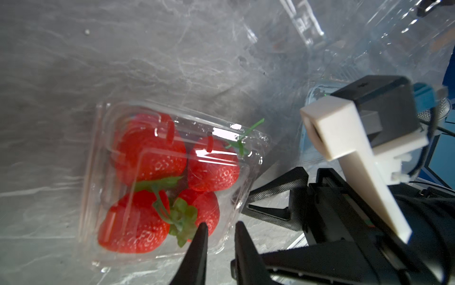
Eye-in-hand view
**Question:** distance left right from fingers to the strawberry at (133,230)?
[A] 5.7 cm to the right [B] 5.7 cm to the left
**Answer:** [B] 5.7 cm to the left

